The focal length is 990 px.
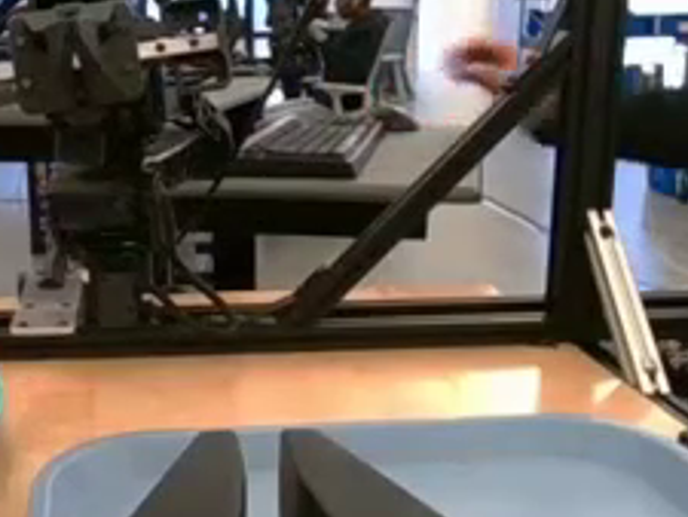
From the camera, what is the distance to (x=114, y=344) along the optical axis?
2.471ft

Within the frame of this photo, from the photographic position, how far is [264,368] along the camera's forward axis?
2.452ft

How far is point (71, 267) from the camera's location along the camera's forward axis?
83.8cm

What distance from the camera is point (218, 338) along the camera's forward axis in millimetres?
778

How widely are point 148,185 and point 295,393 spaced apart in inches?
7.33

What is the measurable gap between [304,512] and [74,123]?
0.55 m

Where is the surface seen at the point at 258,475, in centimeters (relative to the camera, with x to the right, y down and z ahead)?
(-4.8, 11.8, 53.8)

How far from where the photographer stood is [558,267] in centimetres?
82.7

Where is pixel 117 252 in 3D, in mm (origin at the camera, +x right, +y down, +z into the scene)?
(-175, -5, 743)

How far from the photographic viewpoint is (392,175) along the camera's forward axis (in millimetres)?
1179

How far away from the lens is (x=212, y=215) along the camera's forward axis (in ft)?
3.78

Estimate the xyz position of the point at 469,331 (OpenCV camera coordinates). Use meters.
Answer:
(0.094, 0.059, 0.821)

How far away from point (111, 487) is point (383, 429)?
160 mm

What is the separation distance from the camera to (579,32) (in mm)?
781

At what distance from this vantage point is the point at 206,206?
3.770ft

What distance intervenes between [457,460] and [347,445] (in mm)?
65
